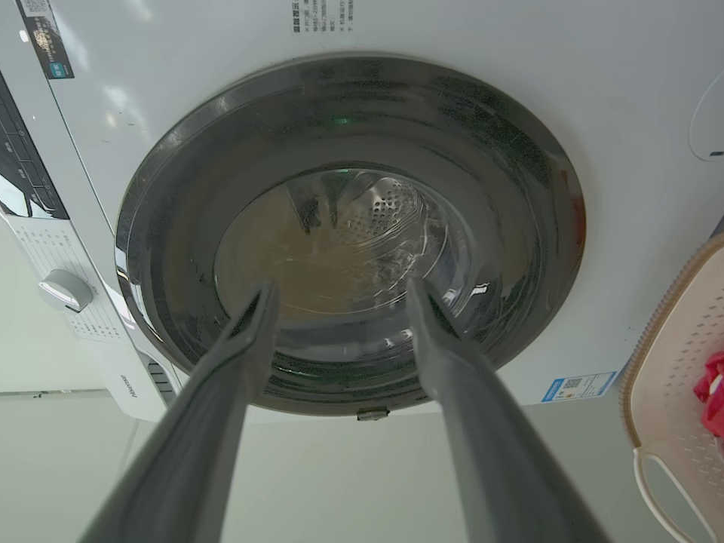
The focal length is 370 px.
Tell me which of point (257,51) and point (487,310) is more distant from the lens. point (487,310)
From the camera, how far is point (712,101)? ~37.3 cm
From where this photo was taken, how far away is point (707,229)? ~48.0 cm
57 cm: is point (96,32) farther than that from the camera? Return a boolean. false
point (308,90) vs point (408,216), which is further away point (408,216)
